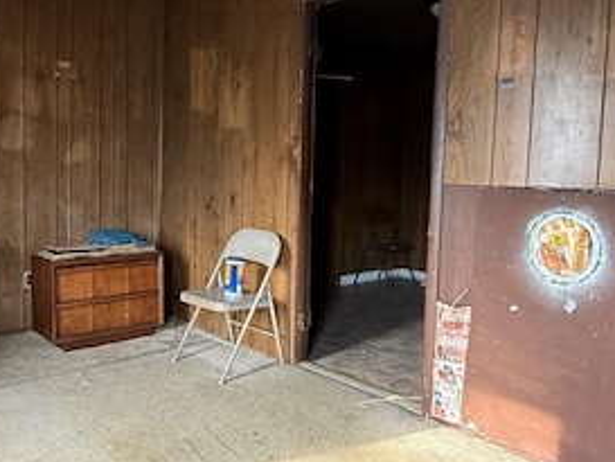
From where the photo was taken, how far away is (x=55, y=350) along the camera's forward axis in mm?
3371

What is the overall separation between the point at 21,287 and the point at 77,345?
25.4 inches

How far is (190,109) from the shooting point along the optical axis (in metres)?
3.94

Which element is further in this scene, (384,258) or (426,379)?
(384,258)

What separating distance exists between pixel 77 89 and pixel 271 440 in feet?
8.79

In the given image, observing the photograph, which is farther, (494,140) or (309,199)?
(309,199)

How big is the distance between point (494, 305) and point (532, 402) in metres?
0.38

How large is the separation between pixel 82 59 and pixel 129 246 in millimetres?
1294

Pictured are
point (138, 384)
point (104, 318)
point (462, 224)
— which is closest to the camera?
point (462, 224)

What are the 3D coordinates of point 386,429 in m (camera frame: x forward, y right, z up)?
(2.52, 0.33, -0.84)

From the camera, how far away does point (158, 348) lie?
3.51 meters

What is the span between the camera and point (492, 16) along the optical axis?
2.32 m

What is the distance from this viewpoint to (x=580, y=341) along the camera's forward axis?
212 centimetres

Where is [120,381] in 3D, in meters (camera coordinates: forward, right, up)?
(2.93, -0.95, -0.75)

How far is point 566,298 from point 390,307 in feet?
9.36

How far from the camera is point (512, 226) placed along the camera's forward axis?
230 cm

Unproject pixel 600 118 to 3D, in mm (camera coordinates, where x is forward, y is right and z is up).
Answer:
(2043, 1010, 395)

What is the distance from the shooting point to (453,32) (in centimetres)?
244

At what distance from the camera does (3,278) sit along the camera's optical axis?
3646 mm

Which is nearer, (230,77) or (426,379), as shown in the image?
(426,379)

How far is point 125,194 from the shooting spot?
4107 mm

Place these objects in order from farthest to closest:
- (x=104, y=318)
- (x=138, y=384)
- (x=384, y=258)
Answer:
(x=384, y=258) → (x=104, y=318) → (x=138, y=384)

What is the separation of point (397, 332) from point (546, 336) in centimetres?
191
